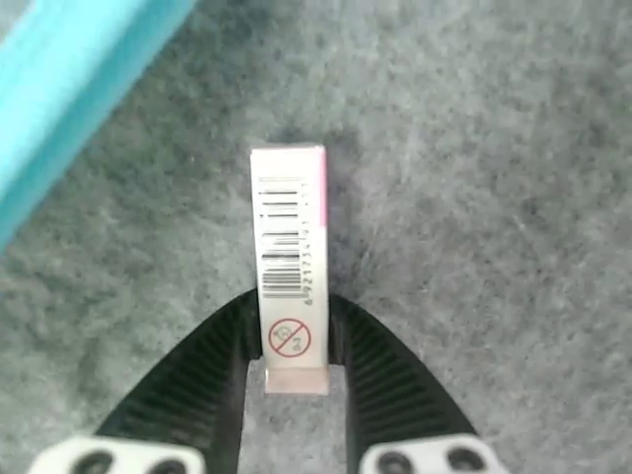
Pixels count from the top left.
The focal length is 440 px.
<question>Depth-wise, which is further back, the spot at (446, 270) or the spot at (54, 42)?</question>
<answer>the spot at (446, 270)</answer>
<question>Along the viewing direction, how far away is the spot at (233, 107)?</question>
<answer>11.0 cm</answer>
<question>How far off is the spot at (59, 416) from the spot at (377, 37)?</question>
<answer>14.0 cm</answer>
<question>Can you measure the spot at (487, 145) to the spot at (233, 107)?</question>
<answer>6.5 cm</answer>
